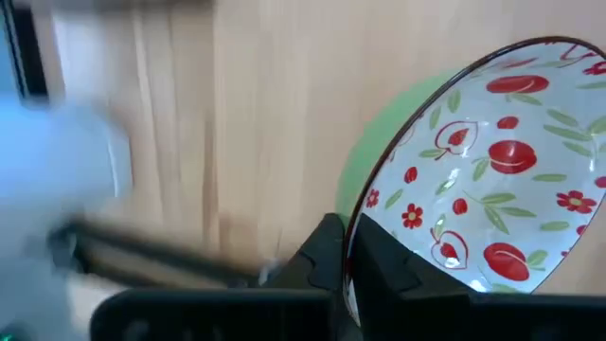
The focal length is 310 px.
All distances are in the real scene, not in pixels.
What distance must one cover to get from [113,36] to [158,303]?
34.8 cm

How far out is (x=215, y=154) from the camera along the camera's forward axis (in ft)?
0.98

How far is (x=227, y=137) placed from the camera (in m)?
0.29

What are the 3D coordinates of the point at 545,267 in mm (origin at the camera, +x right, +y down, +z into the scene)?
(118, 46, 149)

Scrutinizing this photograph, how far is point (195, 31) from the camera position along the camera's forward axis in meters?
0.27

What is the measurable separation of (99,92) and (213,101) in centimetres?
13.7

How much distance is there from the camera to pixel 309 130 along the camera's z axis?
26.7 cm

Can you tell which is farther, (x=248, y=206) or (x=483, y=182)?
(x=248, y=206)

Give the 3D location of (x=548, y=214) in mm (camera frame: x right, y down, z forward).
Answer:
(123, 21, 153)

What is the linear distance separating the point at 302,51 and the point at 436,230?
175 mm

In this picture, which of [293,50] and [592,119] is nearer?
[592,119]

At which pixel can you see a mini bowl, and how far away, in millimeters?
(473, 180), 156 millimeters

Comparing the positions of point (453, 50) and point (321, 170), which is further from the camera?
point (321, 170)

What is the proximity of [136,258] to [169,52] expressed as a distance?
0.804ft

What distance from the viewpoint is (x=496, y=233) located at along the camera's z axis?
15.8 centimetres

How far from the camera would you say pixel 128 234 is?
1.191 feet

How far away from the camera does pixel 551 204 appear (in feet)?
0.50

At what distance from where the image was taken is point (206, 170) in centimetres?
30.7
